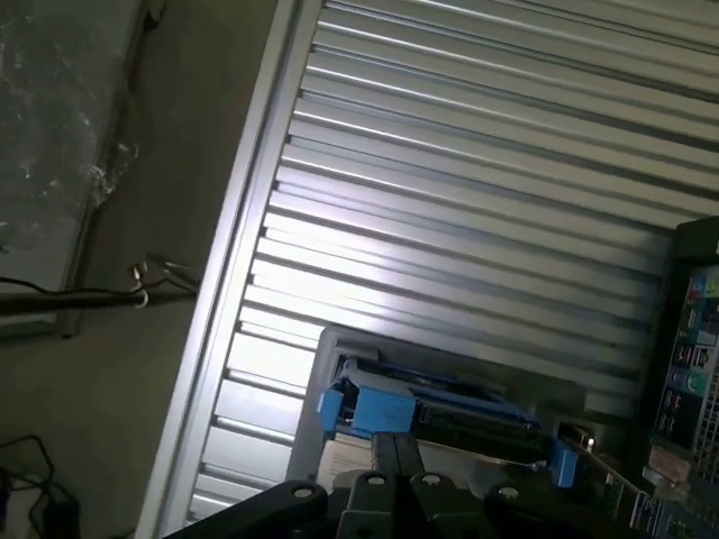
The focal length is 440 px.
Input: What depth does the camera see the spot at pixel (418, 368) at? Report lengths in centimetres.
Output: 35 centimetres
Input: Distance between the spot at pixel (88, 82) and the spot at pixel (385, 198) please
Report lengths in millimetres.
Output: 1072 millimetres
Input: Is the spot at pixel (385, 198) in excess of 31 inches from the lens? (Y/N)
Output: N
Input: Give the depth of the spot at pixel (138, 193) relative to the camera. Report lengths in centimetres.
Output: 121 centimetres
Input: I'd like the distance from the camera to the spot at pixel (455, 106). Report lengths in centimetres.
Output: 36 centimetres
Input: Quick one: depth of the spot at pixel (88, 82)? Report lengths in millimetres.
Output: 1075 millimetres
